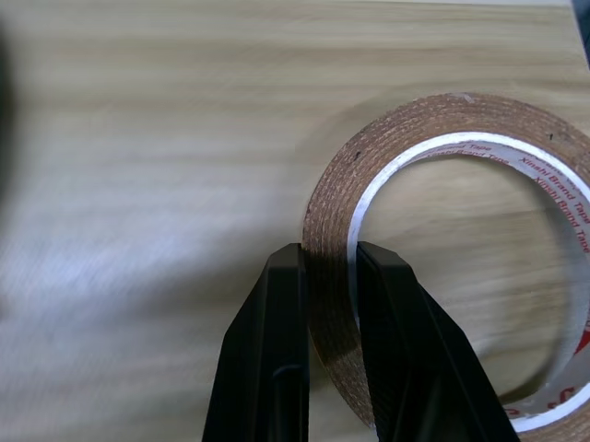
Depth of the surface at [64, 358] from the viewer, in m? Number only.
0.091
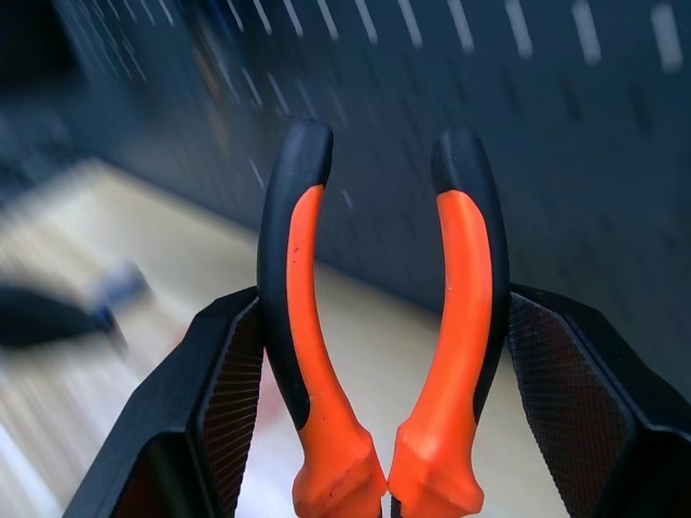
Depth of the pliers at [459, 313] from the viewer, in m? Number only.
0.084
